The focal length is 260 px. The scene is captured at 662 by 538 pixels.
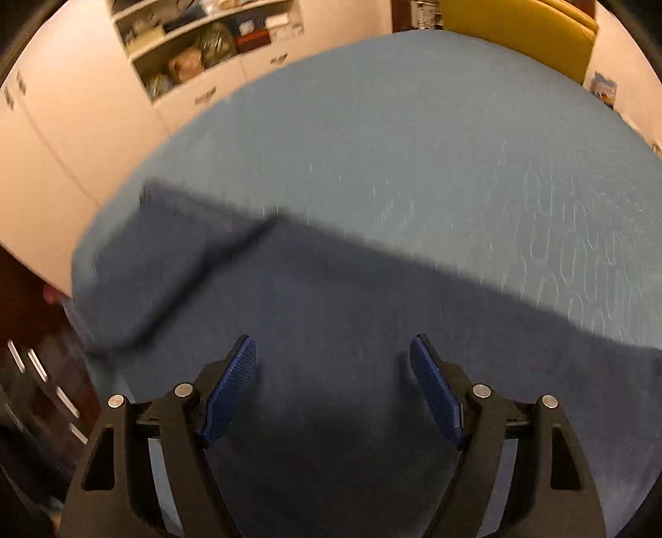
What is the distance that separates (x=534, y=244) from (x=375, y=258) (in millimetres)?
140

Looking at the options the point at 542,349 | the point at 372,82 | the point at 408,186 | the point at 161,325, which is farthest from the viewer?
the point at 372,82

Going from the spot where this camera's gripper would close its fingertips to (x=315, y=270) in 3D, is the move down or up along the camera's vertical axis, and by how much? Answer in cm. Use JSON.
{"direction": "up", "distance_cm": 3.7}

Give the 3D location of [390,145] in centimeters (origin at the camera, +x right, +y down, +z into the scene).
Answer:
(5.9, -13.2, 23.5)

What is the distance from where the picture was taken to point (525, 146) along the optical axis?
22.2 cm

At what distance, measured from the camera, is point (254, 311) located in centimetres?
15.9

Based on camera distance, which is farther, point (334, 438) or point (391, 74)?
point (391, 74)

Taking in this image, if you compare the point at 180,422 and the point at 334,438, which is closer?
the point at 180,422

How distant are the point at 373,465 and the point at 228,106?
1.730 ft

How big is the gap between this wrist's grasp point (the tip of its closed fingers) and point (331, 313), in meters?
0.026

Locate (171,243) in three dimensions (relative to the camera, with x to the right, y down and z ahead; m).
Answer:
(-0.155, -0.027, 0.202)

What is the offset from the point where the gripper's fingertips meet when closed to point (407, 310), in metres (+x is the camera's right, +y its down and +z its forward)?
(0.043, -0.013, 0.018)

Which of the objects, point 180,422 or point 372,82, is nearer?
point 180,422

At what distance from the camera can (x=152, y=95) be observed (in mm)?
747

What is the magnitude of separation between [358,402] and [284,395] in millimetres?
43

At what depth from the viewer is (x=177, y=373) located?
140 millimetres

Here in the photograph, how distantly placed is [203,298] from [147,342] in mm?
66

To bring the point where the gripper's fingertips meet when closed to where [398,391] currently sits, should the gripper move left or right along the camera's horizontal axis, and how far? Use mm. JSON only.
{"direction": "right", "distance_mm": 32}

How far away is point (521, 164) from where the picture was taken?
0.207 m

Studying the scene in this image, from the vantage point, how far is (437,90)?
30.4 cm

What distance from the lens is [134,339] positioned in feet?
0.513

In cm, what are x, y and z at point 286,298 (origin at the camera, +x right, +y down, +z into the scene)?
(-3.1, 1.7, 16.2)

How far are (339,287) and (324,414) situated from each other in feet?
0.258

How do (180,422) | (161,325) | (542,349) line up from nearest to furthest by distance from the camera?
1. (180,422)
2. (542,349)
3. (161,325)

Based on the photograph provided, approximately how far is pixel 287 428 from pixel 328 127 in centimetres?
29.8

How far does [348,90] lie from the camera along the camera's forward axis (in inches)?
12.50

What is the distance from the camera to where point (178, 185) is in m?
0.256
